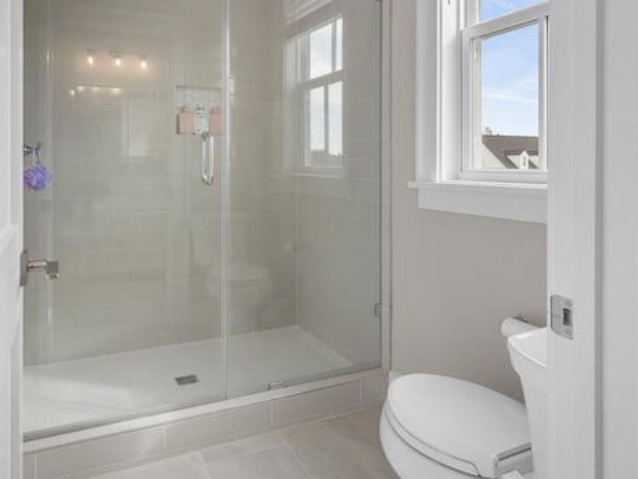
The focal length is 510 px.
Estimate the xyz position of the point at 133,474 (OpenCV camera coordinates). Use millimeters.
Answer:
(-661, 836, 1817)

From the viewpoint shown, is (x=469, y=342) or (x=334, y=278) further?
(x=334, y=278)

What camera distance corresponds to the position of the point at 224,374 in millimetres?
2357

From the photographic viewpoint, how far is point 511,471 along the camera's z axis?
113 cm

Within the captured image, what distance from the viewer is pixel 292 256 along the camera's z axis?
107 inches

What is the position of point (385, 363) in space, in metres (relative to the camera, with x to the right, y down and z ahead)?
(0.32, 0.59, 2.45)

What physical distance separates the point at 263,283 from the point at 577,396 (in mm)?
2089

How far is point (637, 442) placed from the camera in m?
0.62

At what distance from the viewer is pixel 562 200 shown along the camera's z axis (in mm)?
692

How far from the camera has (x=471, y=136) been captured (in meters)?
1.98

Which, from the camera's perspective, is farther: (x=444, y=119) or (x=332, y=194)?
(x=332, y=194)

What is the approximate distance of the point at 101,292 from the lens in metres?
2.52

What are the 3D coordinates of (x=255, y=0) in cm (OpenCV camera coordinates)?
(-32, -119, 255)

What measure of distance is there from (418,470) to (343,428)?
99 centimetres

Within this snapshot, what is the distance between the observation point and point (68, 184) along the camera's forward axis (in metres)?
2.38

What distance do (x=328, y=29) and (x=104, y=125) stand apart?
1181mm

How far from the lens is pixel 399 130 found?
7.48 feet

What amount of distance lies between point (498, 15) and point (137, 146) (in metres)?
1.72

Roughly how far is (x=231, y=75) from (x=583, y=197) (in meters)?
2.14

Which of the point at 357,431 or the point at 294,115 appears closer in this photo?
the point at 357,431

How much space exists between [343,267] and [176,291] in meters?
0.87
